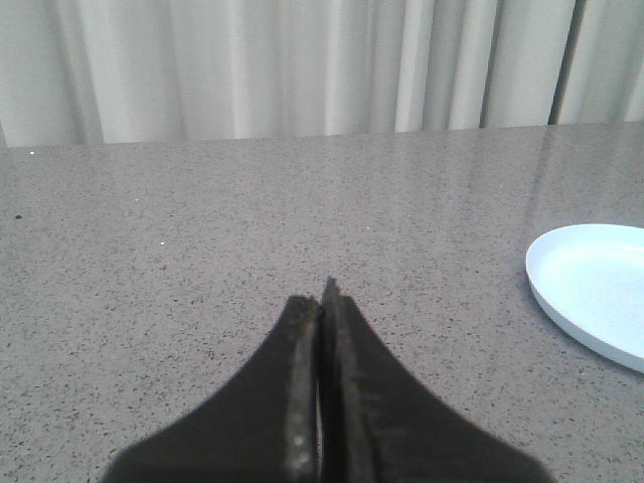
nearer to lens (the spot at (495, 193) / the spot at (335, 83)):
The spot at (495, 193).
camera depth of the spot at (411, 223):
50.0 cm.
camera range to the spot at (420, 366):
33.1 cm.
